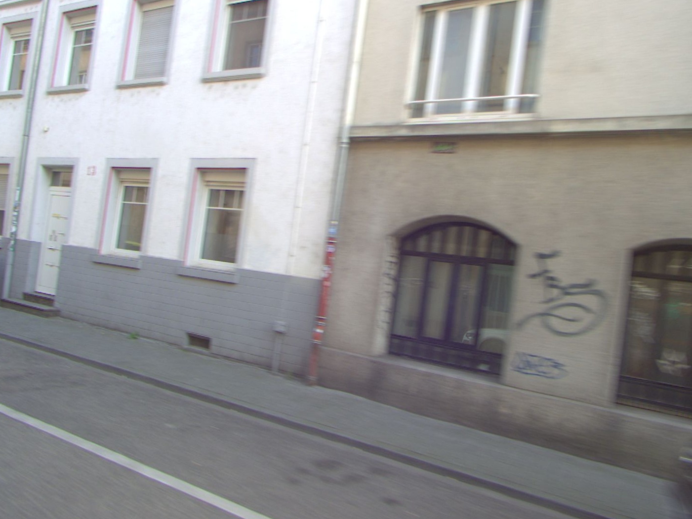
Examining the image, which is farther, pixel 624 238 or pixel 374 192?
pixel 374 192

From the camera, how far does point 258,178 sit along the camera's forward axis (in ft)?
25.3

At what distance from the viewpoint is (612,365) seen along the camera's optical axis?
5.09 meters

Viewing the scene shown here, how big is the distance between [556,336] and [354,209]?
3077 mm

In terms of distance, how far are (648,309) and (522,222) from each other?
1654 millimetres

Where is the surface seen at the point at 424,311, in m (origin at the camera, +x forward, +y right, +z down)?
(6.65, 1.08, 0.70)

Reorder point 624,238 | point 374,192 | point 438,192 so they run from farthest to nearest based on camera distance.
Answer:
1. point 374,192
2. point 438,192
3. point 624,238

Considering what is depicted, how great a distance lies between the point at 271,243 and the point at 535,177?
12.6 feet

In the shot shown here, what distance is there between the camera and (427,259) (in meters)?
6.67

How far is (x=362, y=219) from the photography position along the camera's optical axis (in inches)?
268

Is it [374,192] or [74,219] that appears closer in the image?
[374,192]

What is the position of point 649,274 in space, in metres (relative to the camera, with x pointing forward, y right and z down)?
(5.33, 3.38, 0.16)

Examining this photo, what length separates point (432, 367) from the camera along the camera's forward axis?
6.35 meters

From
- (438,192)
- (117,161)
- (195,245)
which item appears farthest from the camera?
(117,161)

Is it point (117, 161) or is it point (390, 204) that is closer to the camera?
point (390, 204)

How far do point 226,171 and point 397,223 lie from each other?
3199mm

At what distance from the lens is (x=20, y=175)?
1057 cm

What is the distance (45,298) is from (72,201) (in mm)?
1974

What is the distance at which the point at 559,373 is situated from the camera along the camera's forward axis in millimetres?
5344

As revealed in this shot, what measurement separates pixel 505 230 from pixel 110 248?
24.4 ft

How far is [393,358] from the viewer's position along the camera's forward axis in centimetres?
668

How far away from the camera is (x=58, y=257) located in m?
10.2

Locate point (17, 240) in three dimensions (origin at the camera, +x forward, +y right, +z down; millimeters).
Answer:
(10562, -6945, -386)
